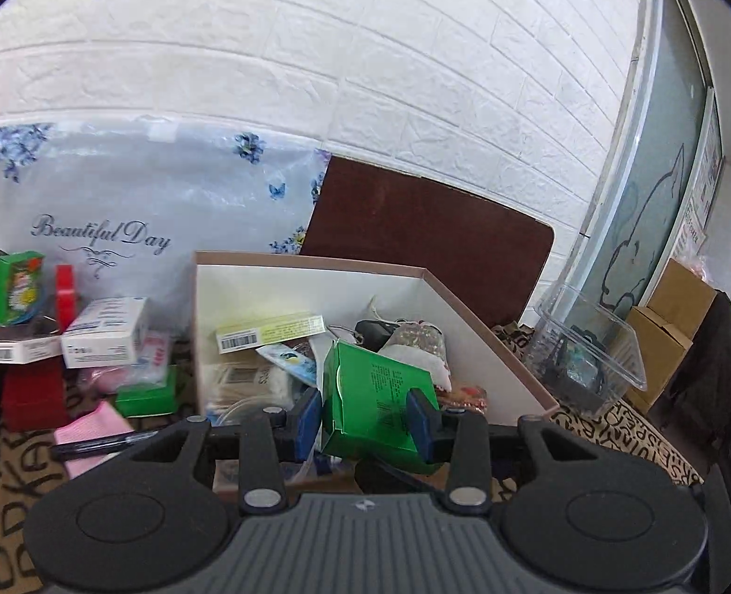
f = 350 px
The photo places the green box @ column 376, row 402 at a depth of 14 cm.
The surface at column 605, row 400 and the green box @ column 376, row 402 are 50 cm apart.
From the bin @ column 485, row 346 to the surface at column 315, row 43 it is 39 cm.
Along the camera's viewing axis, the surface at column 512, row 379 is 33 cm out.
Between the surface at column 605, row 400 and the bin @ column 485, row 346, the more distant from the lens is the surface at column 605, row 400.
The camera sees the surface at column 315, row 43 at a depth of 31 cm.
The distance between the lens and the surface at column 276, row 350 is 35 cm.
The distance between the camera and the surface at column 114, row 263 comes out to 31 cm.
